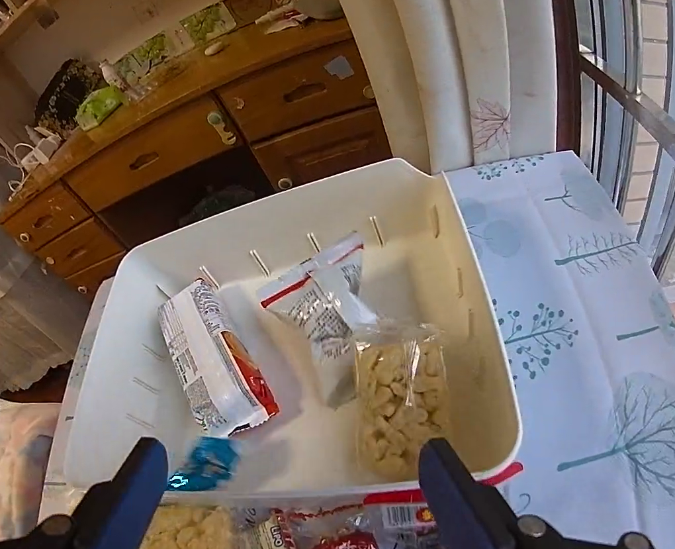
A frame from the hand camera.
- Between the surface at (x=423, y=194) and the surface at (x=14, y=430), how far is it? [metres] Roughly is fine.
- Around 0.80 metres, point to point.
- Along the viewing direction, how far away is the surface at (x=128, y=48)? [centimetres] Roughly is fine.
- Approximately 108 centimetres.
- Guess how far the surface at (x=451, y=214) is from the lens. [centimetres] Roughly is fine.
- It's about 29 centimetres away.
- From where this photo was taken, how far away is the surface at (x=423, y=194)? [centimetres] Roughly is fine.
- It's 34 centimetres away.
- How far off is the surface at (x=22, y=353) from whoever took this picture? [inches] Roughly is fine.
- It's about 50 inches away.
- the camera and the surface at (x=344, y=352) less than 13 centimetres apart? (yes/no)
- No.
